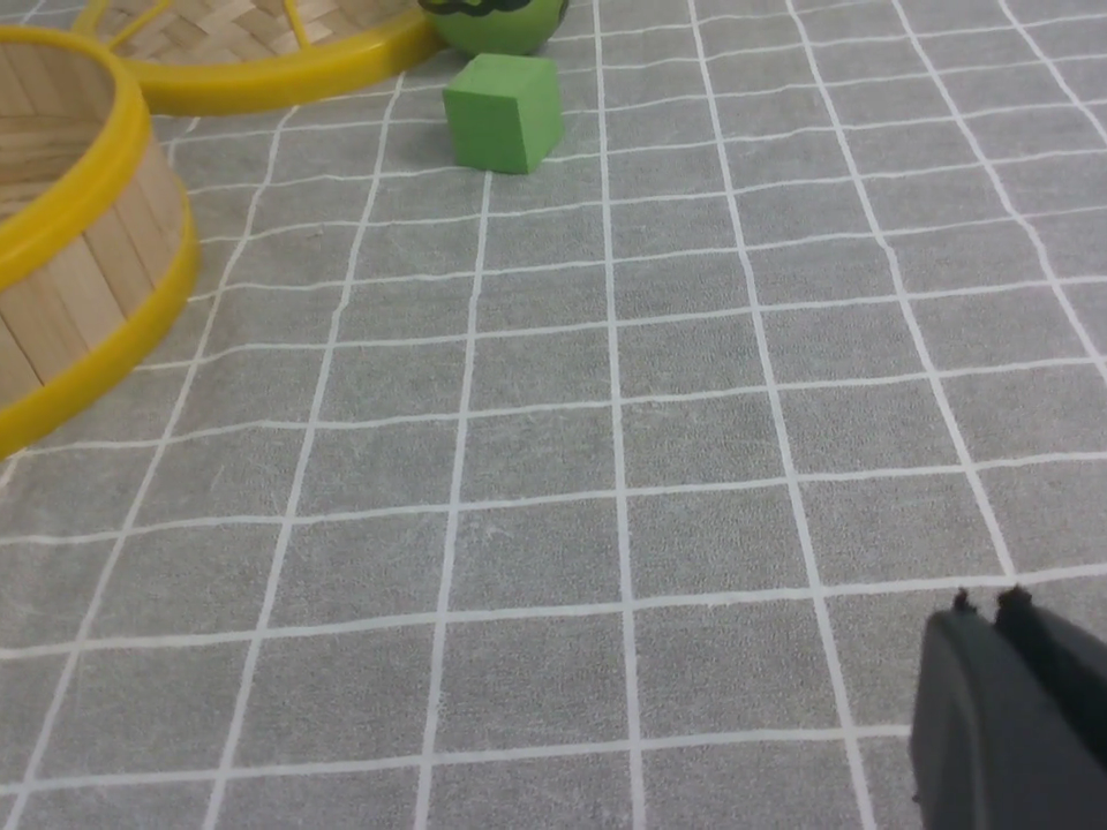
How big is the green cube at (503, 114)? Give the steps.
True size ≈ 5.0 cm
Opposite edges: (497, 54), (509, 171)
Apparent size = √((509 - 497)² + (171 - 54)²) = 118 px
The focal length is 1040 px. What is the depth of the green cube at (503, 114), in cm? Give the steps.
Distance from the camera = focal length × true size / apparent size = 1040 × 5.0 / 118 = 44.1 cm
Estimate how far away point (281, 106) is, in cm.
51.5
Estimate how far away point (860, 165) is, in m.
0.421
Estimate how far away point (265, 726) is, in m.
0.261
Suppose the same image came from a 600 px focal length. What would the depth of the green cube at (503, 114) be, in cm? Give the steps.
Distance from the camera = focal length × true size / apparent size = 600 × 5.0 / 118 = 25.4 cm
